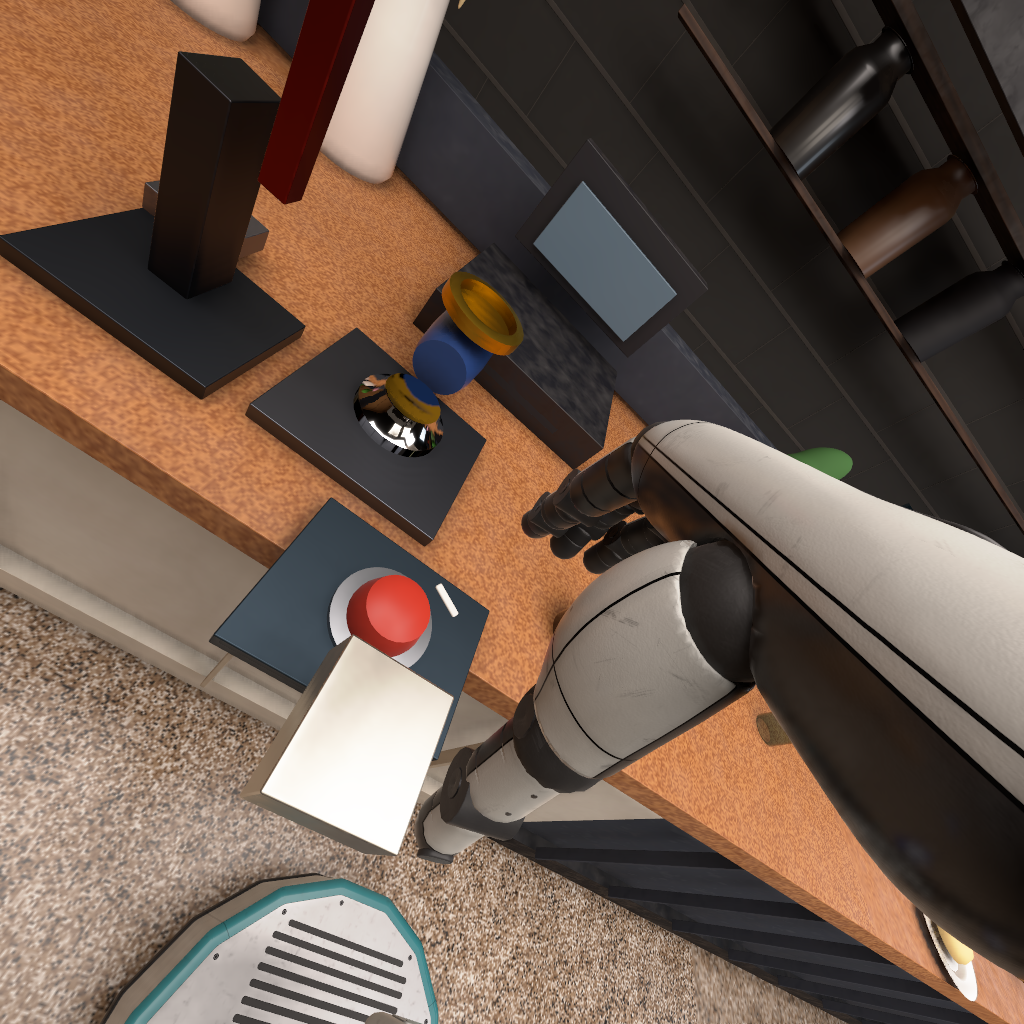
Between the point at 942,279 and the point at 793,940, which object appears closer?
the point at 793,940

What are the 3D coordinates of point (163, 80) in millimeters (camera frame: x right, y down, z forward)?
(-574, -711, 733)

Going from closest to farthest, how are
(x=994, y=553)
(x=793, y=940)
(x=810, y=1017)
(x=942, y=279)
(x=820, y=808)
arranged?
(x=994, y=553), (x=820, y=808), (x=793, y=940), (x=942, y=279), (x=810, y=1017)

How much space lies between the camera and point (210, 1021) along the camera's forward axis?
761 mm

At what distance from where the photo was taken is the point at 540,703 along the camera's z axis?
0.12 metres

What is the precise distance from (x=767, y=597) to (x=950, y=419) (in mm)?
2331

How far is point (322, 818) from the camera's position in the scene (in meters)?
0.27

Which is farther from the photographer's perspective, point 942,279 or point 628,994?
point 942,279

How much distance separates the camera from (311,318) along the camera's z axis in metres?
0.70

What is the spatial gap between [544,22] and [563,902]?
2983 mm

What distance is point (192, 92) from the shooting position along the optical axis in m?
0.40

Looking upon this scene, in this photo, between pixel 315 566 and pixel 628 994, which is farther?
pixel 628 994

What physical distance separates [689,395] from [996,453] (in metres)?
1.83

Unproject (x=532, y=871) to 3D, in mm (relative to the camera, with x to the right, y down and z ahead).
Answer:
(69, 1217, 1507)

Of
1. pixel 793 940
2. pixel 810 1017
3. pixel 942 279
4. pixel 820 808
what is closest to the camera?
pixel 820 808

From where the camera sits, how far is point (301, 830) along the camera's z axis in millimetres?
1165

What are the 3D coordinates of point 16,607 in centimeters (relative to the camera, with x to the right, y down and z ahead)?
(-113.8, 21.9, 102.2)

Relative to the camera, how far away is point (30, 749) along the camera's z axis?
94.0 cm

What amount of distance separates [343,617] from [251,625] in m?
0.09

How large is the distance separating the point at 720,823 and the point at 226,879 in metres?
1.11

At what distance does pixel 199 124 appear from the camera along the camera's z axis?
1.357 ft

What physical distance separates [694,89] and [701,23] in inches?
6.01

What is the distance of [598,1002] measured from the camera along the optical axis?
1.45 meters
